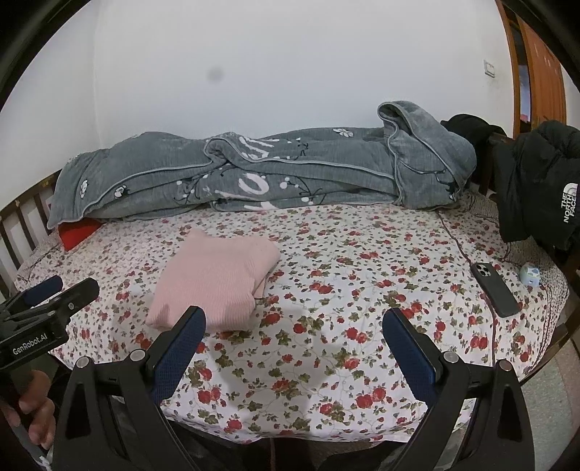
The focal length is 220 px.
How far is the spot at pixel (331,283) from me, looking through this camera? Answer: 0.385 m, roughly.
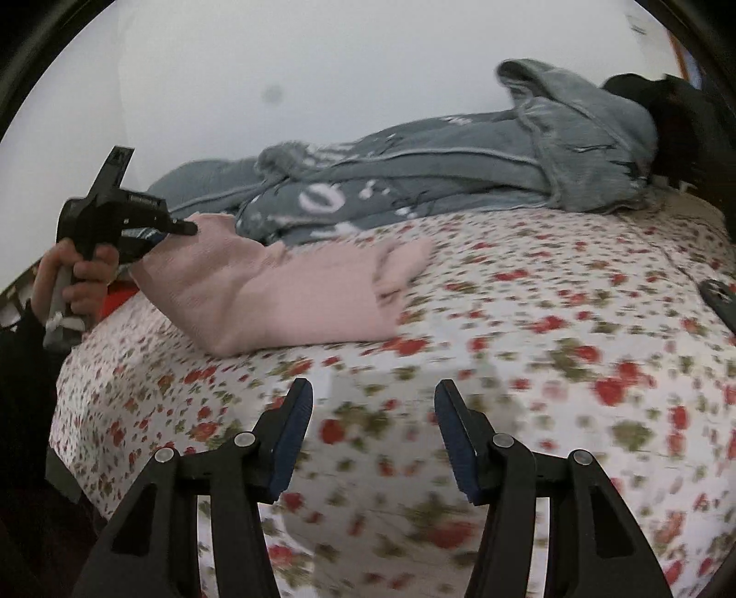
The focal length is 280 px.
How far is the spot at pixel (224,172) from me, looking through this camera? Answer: 0.622 m, roughly.
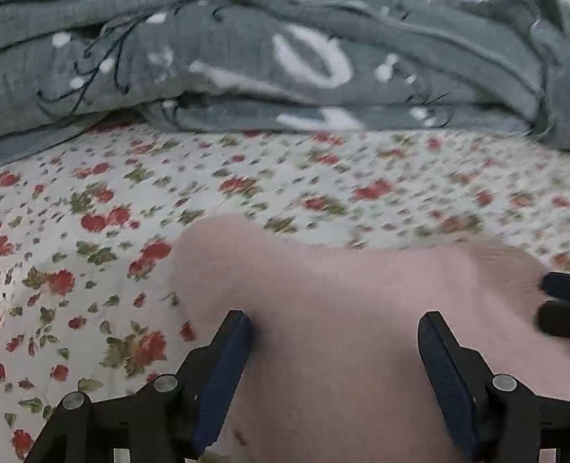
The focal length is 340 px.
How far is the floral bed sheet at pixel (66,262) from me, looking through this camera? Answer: 0.195 m, roughly.
